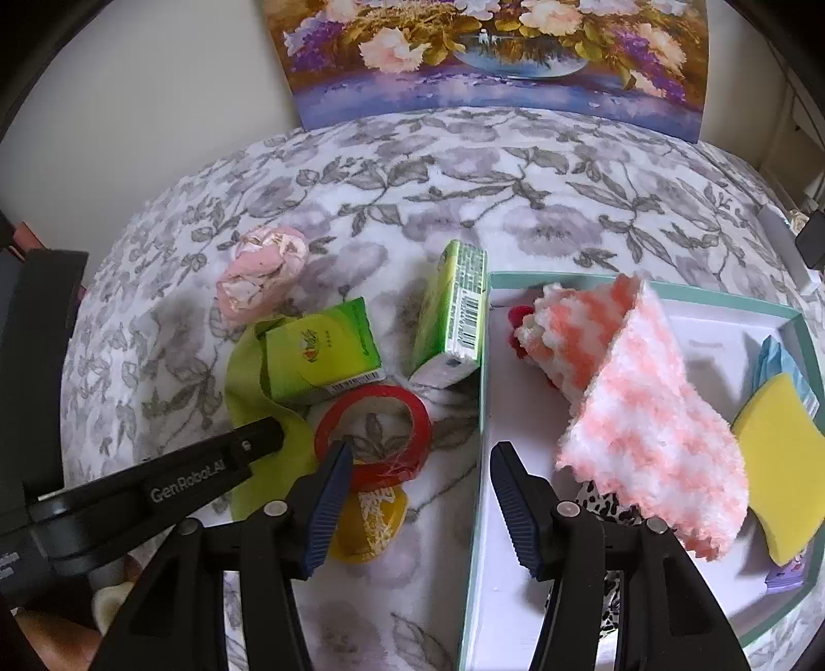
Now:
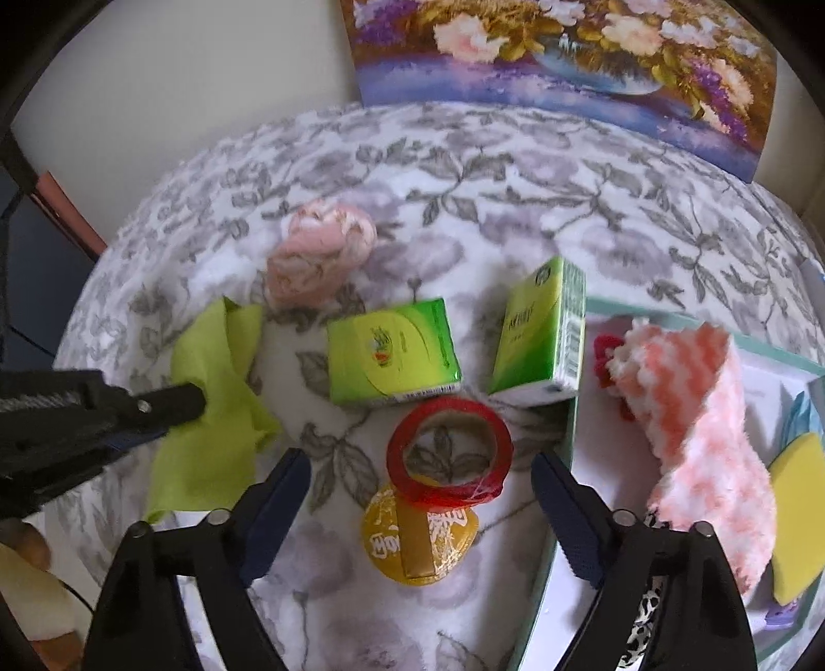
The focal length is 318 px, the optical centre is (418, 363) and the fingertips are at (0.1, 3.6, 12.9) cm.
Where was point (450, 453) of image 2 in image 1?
[381, 437]
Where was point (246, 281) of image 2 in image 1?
[206, 308]
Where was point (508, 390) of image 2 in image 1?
[420, 371]
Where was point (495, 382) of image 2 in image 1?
[413, 366]
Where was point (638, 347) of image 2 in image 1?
[542, 311]
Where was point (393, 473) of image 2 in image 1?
[320, 457]
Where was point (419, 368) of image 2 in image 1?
[342, 359]
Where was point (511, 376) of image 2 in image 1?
[419, 357]
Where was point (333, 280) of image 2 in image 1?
[274, 296]
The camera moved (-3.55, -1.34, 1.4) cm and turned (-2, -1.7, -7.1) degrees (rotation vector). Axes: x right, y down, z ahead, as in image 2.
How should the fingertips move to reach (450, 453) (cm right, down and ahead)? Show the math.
In image 1: (381, 437)
Lens distortion: small
Without the rotation = (381, 437) rotated by (2, 1.7, 7.1) degrees = (383, 421)
Shift in x = 383 - 450 = -67 px
Pixels from centre = 383 - 418 = -35 px
Depth = (focal length * move right - pixels from centre * move ahead) / shift = (318 * (-3.55) - (-35) * 1.4) / (-67) = (-1128.9 - (-49)) / (-67) = -1079.9 / (-67) = 16.1 cm
Right of the camera ~ 1.7 cm
Down from the camera ~ 4.7 cm
From the fingertips = (right, down, depth) - fingertips = (1.7, 4.7, 16.1) - (0.1, 3.6, 12.9) = (1.6, 1.1, 3.2) cm
Between the fingers? no
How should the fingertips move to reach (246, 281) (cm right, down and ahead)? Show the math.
In image 1: (206, 308)
Lens distortion: too large to triangulate
Depth ~ 22.1 cm
Right of the camera ~ -13.7 cm
Down from the camera ~ -6.6 cm
From the fingertips = (right, down, depth) - fingertips = (-13.7, -6.6, 22.1) - (0.1, 3.6, 12.9) = (-13.8, -10.2, 9.2) cm
Between the fingers? no
